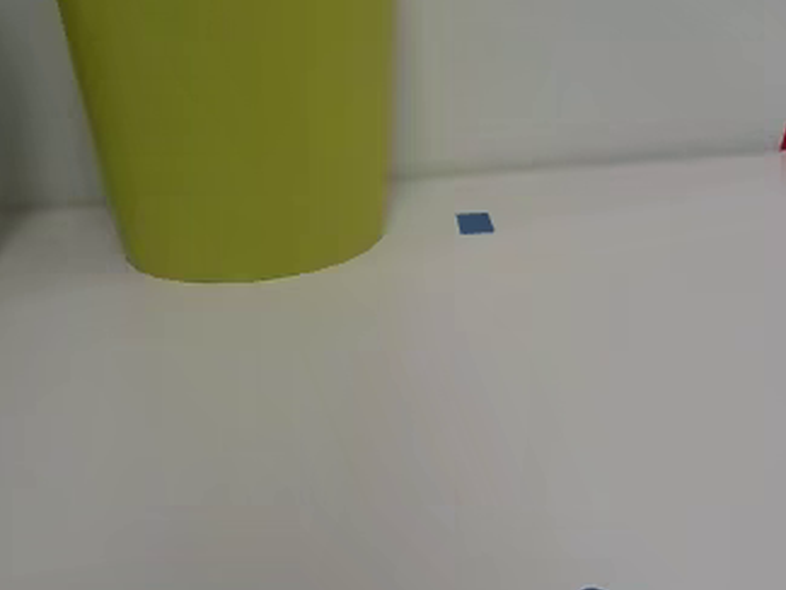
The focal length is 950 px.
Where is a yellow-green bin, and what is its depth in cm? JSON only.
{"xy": [226, 8], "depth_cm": 43.7}
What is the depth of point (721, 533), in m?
0.277
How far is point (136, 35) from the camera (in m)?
0.453
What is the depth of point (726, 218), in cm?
52.1
